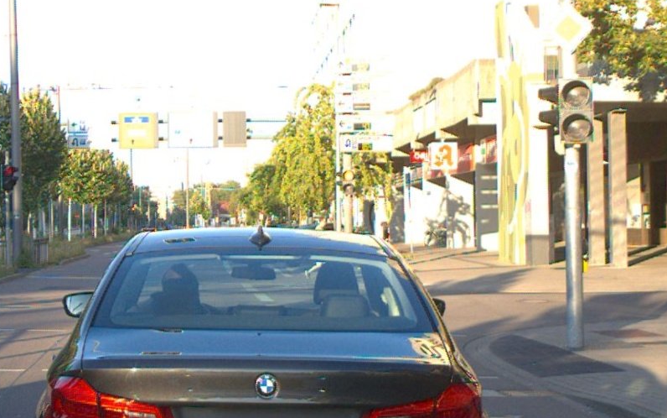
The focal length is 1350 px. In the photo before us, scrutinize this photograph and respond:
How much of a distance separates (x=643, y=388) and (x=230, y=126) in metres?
63.3

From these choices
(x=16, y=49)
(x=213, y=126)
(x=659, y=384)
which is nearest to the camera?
(x=659, y=384)

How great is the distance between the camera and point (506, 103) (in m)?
45.2

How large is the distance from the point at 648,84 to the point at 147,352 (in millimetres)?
34348

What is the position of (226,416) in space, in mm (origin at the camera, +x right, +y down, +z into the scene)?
(-364, 672, 4577)

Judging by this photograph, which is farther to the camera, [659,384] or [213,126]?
[213,126]

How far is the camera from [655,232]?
52192 mm

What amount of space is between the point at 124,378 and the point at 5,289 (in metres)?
25.7

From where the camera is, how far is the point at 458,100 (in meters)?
51.9

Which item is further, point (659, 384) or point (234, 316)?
point (659, 384)

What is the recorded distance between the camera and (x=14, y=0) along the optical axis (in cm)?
4404

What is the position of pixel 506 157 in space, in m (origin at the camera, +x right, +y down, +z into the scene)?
(5.66, -1.61, 45.57)

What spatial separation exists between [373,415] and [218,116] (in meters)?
70.7

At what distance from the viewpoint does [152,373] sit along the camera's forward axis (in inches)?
181

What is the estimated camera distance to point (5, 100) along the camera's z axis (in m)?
50.7

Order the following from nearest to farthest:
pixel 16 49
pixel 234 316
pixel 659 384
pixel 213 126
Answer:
pixel 234 316
pixel 659 384
pixel 16 49
pixel 213 126

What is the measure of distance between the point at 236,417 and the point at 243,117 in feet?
232

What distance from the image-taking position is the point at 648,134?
52.3 m

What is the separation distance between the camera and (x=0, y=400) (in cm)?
1127

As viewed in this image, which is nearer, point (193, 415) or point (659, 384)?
point (193, 415)

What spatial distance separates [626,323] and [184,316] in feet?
51.6

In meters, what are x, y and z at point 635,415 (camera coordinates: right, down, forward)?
(2.35, 1.54, 10.90)

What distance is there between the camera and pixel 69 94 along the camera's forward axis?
73.9 metres
